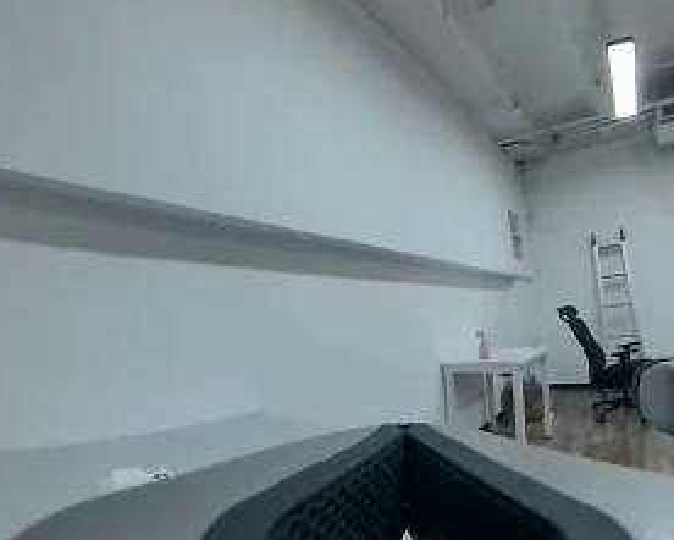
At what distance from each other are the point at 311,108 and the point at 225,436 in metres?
1.446

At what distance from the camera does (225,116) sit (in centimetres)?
135.1

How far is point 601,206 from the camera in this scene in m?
3.795

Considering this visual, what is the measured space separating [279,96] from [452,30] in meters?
1.530

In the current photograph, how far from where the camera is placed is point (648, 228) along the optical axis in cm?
340.3

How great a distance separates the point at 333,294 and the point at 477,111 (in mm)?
2704

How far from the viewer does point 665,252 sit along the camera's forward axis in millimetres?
3251

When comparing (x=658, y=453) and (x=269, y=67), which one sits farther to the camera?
(x=658, y=453)

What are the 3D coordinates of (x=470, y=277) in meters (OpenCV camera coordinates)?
(1.158, 0.073, 3.079)

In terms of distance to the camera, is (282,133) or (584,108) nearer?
(282,133)

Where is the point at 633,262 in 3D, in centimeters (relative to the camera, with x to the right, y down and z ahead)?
(348.2, -4.2, 350.5)

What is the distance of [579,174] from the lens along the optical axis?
4.004 m

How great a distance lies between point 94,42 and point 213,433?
132.6cm

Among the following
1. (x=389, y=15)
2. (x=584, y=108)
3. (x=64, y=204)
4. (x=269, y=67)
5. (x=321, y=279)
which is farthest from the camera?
(x=584, y=108)

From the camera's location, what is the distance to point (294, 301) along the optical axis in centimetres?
169.2

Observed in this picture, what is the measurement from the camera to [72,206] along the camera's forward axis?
1078mm

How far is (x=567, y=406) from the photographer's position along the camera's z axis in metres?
3.227

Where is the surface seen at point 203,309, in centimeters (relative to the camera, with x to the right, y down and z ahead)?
(-49.9, 14.8, 137.7)

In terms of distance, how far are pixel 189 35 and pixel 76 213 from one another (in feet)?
2.549

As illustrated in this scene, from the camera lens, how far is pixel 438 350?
99.85 inches

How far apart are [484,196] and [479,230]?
483 millimetres

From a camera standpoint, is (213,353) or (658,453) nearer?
(213,353)

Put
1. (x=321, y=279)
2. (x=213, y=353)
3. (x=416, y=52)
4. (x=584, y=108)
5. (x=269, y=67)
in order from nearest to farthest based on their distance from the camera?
(x=213, y=353)
(x=269, y=67)
(x=321, y=279)
(x=416, y=52)
(x=584, y=108)
